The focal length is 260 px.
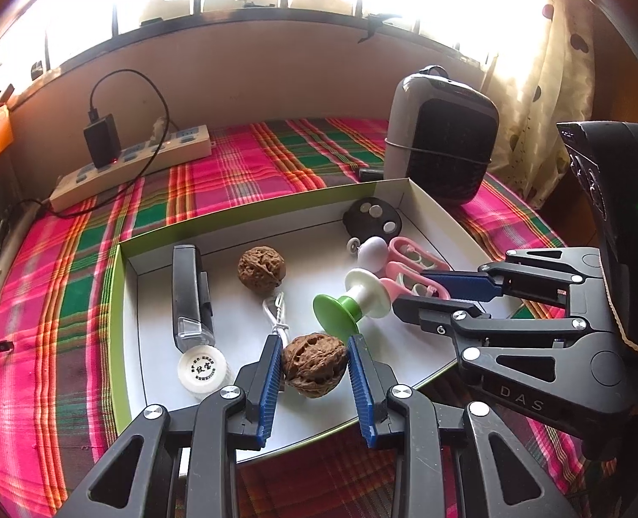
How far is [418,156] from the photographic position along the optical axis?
8.30 inches

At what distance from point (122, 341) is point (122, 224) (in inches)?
6.03

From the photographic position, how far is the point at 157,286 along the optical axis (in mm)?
157

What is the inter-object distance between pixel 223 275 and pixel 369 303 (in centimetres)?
9.9

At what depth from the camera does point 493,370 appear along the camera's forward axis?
7.4cm

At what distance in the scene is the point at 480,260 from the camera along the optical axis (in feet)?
0.544

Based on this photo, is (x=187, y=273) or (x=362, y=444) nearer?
(x=362, y=444)

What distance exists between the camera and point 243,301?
0.517 ft

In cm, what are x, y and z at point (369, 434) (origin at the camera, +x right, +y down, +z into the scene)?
(1.5, 5.2, 6.3)

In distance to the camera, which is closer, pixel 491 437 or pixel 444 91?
pixel 491 437

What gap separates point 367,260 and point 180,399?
0.469ft

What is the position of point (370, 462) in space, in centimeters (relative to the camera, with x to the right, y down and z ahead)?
(2.7, 10.2, 10.0)

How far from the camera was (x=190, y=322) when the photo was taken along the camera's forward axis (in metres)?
0.116

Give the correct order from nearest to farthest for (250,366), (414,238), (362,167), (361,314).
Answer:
1. (250,366)
2. (361,314)
3. (414,238)
4. (362,167)

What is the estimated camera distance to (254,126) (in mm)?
389

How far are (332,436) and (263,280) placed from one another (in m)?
0.095

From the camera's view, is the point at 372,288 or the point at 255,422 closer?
the point at 255,422

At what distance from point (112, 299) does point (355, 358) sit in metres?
0.131

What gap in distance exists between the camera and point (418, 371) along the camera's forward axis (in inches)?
5.34

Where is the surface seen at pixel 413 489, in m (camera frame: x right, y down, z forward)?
(0.022, 0.050, 0.038)

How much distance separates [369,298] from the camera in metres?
0.137

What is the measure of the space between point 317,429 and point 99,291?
0.613 feet

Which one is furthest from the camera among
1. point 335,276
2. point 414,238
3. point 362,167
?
point 362,167
